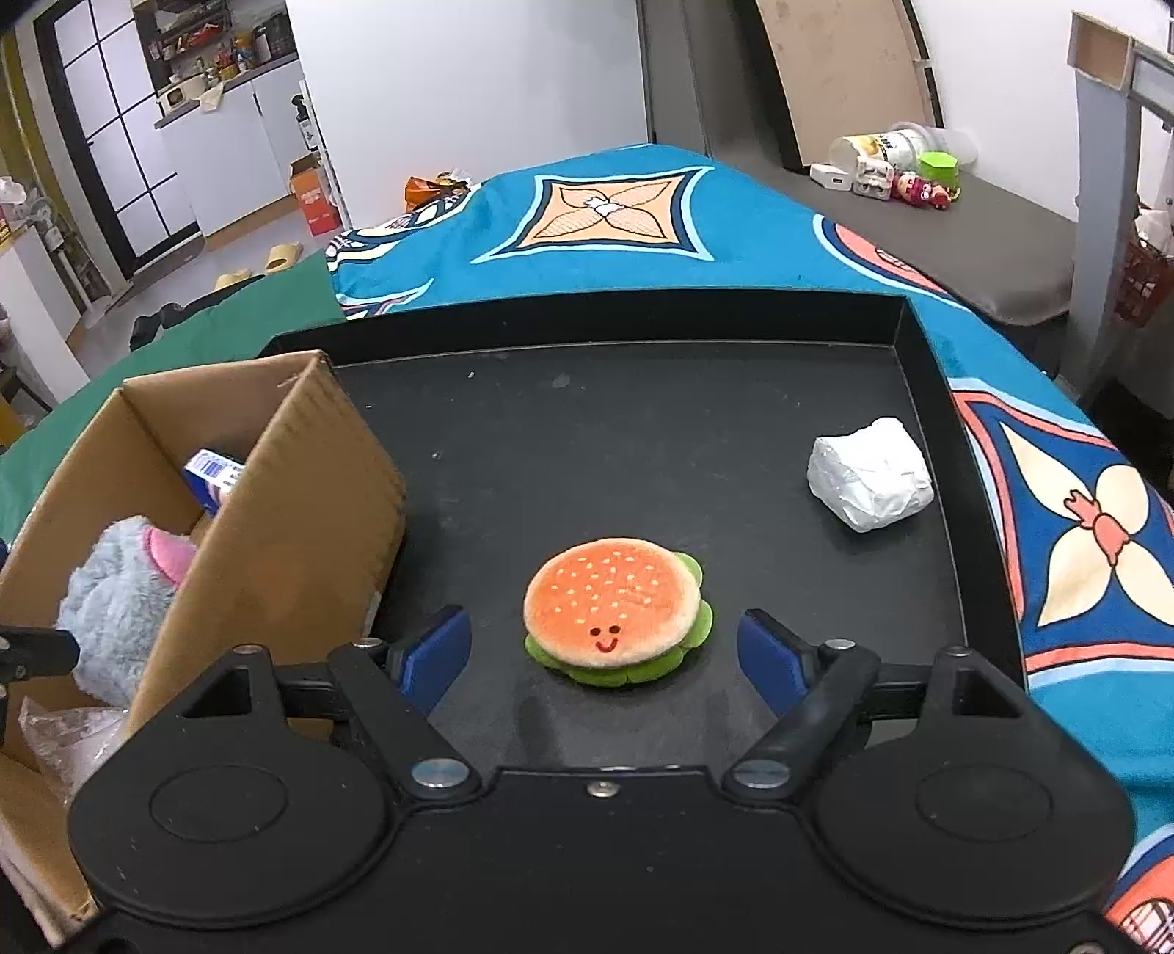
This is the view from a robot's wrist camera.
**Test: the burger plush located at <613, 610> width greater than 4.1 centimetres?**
yes

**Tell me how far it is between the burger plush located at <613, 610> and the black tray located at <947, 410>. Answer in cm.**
17.0

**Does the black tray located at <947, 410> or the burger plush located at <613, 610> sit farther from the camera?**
black tray

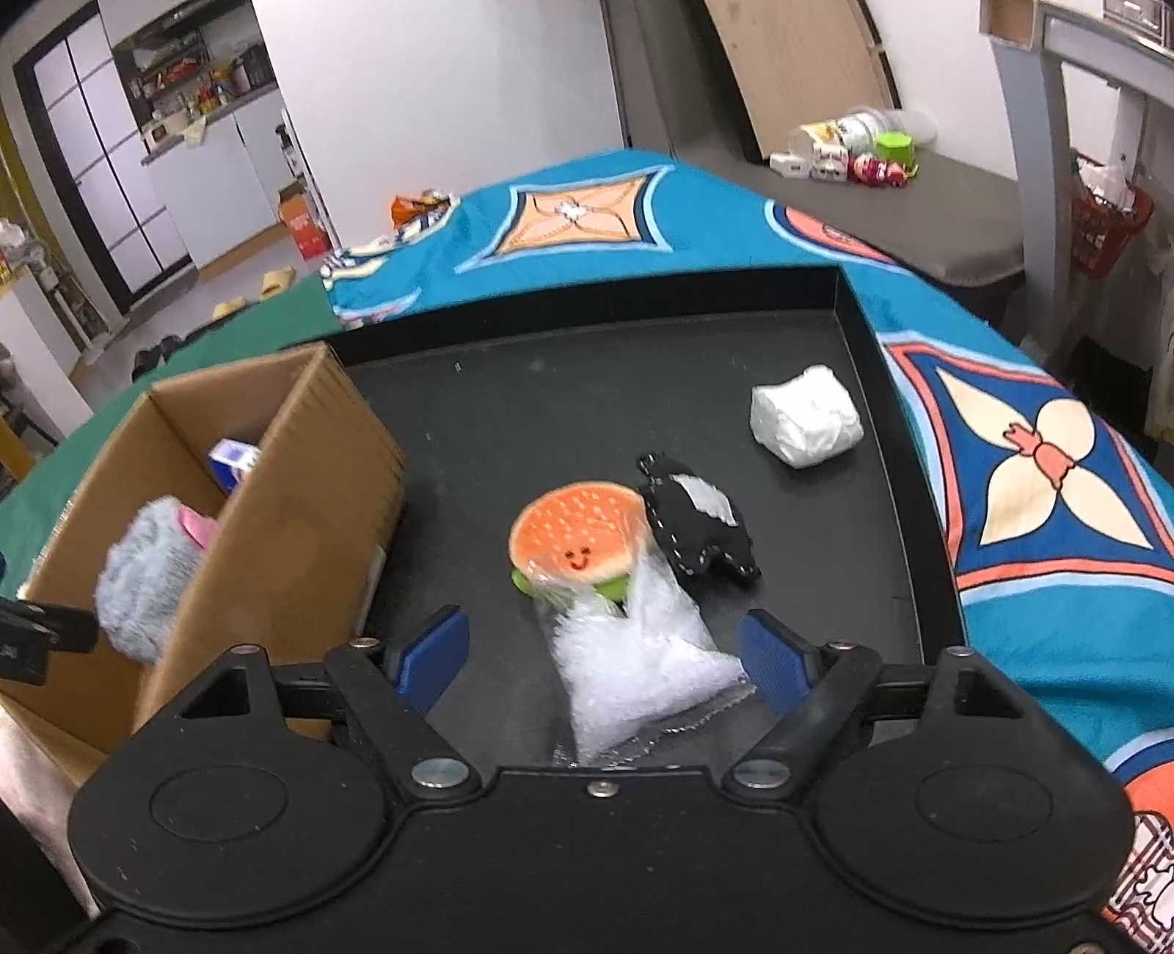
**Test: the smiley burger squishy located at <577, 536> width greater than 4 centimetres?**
yes

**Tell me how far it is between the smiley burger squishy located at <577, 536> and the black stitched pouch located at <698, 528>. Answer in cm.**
4.5

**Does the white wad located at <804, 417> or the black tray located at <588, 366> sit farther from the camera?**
black tray

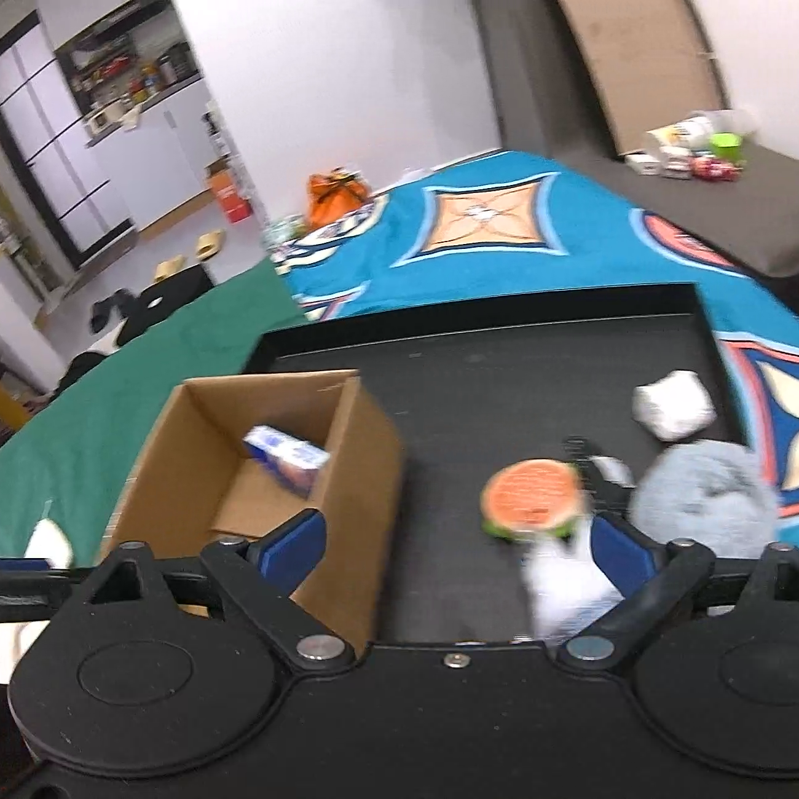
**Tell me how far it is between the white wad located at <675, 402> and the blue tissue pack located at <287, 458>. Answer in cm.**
25.7

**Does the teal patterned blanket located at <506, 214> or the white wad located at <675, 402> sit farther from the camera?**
teal patterned blanket

